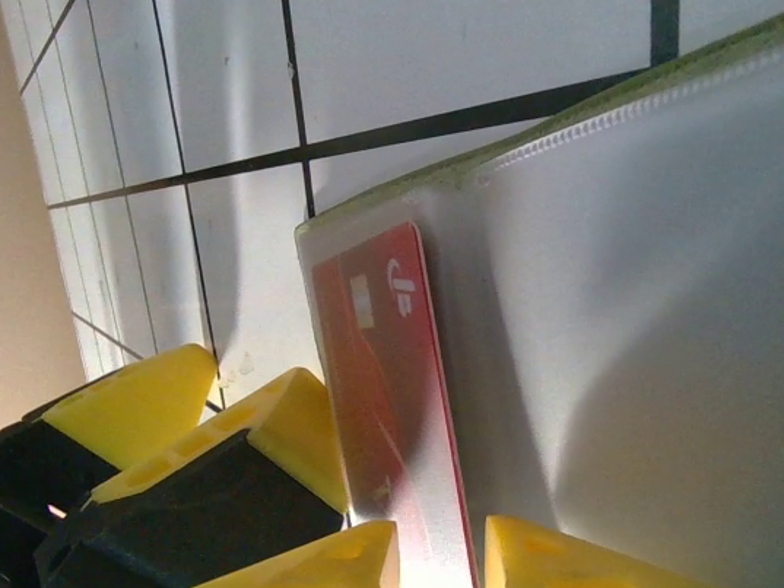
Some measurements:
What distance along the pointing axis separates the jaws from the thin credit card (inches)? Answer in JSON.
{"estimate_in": 1.4}
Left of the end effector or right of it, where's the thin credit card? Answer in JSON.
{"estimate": "left"}
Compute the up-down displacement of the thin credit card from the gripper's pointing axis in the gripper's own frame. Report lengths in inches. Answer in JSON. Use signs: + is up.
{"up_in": 0.5}
